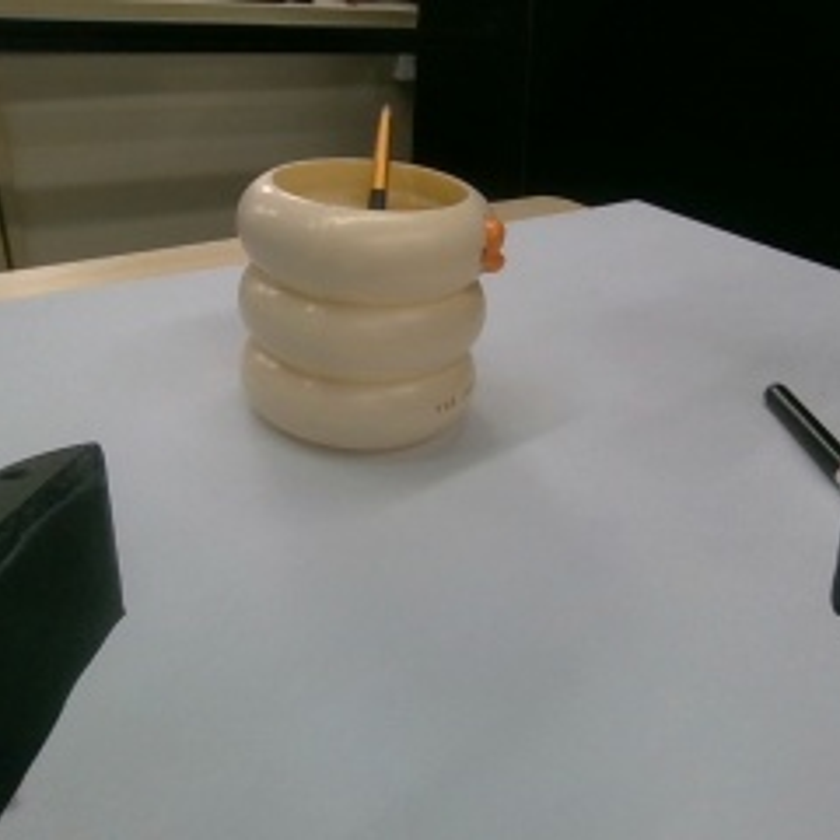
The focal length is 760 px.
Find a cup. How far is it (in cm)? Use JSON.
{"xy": [358, 288], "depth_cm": 27.1}
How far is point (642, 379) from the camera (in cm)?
39.2
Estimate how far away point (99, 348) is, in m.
0.372
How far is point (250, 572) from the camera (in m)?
0.249
